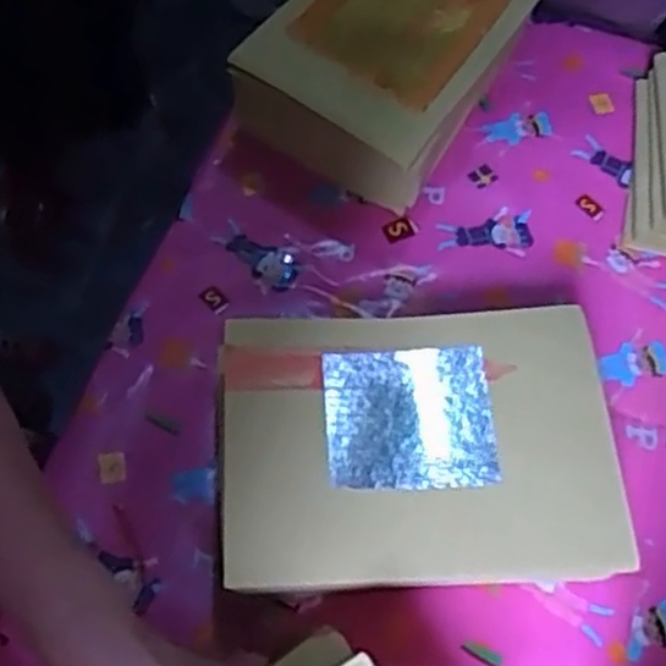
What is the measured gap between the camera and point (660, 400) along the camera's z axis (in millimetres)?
640

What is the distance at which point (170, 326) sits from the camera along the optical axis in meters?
0.653

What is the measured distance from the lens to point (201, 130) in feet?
5.202

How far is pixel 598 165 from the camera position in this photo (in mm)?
713

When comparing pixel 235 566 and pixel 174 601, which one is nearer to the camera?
pixel 235 566

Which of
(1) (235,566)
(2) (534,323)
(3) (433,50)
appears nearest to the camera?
(1) (235,566)

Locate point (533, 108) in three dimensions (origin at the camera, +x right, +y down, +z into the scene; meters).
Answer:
(0.173, -0.196, 0.740)

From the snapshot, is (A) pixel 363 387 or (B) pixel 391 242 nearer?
(A) pixel 363 387

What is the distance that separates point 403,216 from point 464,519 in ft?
0.849

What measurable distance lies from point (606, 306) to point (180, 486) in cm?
33.9

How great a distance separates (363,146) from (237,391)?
19.6cm

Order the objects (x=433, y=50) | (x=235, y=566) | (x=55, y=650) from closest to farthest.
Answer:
(x=55, y=650) → (x=235, y=566) → (x=433, y=50)

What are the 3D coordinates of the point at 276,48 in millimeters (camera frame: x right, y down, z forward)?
(-42, -213, 627)

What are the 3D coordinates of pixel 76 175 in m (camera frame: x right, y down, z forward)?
(-0.465, -0.288, 1.540)

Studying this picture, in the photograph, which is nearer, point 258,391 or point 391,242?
point 258,391

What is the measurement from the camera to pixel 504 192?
700 mm

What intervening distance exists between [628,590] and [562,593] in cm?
4.3

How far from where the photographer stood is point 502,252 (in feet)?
2.237

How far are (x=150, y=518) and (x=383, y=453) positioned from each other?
6.80 inches

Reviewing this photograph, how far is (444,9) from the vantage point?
0.647m

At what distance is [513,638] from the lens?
0.577 m

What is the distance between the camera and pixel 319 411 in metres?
0.545

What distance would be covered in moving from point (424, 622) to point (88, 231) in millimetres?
1165
